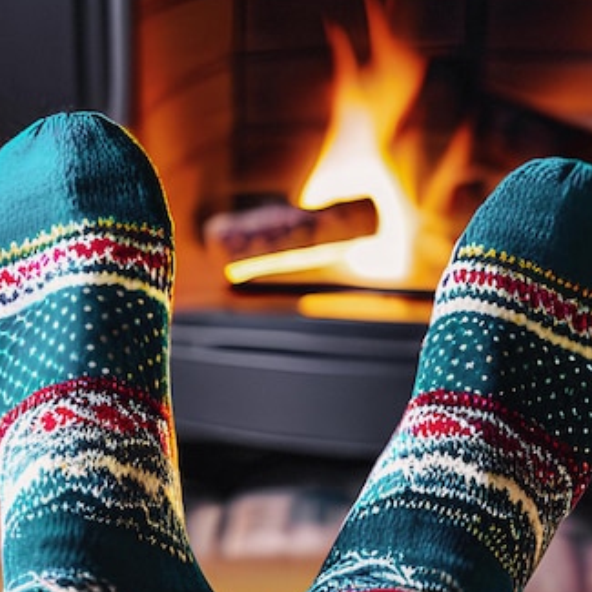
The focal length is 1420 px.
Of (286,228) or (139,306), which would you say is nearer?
(139,306)

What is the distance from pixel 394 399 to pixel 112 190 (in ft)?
1.49

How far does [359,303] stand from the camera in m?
1.42

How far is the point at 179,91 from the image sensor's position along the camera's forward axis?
1446mm

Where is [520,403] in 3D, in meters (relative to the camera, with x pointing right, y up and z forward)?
(0.15, -0.07, 0.92)

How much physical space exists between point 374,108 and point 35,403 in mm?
632

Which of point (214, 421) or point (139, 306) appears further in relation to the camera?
point (214, 421)

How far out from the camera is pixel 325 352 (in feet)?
4.48

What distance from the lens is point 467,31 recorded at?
1.43 metres

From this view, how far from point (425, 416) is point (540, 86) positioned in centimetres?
64

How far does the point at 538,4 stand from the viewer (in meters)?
1.43

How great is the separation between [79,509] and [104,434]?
8cm

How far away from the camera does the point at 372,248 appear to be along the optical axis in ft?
4.82

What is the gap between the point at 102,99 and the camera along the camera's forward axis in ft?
4.57

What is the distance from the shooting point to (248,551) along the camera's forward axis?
136 cm

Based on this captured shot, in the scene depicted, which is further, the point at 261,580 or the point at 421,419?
the point at 261,580

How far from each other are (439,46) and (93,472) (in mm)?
736

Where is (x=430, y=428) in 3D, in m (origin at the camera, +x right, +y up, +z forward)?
(0.09, -0.08, 0.90)

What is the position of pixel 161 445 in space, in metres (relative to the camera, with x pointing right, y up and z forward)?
(-0.09, -0.10, 0.90)

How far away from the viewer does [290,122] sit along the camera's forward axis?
1.46 meters

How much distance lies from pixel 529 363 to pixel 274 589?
445mm
